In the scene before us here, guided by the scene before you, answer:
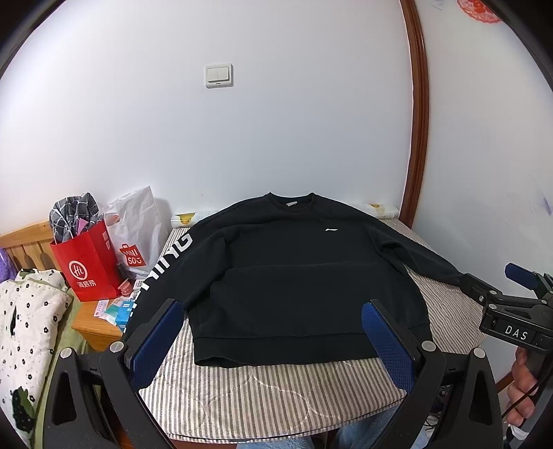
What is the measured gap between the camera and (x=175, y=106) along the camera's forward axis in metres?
0.555

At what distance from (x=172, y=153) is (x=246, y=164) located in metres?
0.266

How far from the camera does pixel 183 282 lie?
0.454 metres

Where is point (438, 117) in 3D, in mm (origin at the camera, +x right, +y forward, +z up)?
(671, 565, 494)

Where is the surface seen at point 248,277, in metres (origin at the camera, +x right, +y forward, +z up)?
(-0.056, 0.472, -0.088)

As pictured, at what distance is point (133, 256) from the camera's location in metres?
0.633

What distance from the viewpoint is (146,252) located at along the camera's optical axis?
65.3 centimetres

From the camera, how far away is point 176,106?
0.556 m

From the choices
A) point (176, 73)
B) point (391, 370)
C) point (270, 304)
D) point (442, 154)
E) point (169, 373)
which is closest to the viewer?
point (391, 370)

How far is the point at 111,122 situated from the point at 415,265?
43.61 inches

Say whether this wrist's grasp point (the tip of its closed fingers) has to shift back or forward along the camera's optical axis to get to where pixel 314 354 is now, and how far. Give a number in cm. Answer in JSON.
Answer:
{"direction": "forward", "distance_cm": 18.9}

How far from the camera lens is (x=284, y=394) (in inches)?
10.33

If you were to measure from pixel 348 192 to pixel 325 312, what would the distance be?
561 mm

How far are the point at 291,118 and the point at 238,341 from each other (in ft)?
2.201

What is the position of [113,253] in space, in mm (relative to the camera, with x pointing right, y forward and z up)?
(-590, 623, -56)

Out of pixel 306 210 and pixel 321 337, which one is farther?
pixel 306 210

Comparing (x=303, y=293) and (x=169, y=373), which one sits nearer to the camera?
(x=169, y=373)

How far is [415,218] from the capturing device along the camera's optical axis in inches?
32.74

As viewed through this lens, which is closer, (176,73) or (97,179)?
(176,73)

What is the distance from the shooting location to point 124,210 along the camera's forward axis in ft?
1.850

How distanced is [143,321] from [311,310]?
34.6 centimetres

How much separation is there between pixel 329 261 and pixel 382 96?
687 mm

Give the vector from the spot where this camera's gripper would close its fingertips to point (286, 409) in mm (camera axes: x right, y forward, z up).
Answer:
(19, 109, -217)

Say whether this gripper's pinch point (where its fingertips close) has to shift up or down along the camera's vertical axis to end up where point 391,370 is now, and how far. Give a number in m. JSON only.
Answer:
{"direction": "down", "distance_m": 0.021}

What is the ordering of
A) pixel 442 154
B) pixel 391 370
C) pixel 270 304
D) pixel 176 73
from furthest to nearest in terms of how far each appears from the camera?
pixel 442 154 > pixel 176 73 > pixel 270 304 > pixel 391 370

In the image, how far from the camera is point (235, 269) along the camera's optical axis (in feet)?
1.620

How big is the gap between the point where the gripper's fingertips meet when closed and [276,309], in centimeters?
28.6
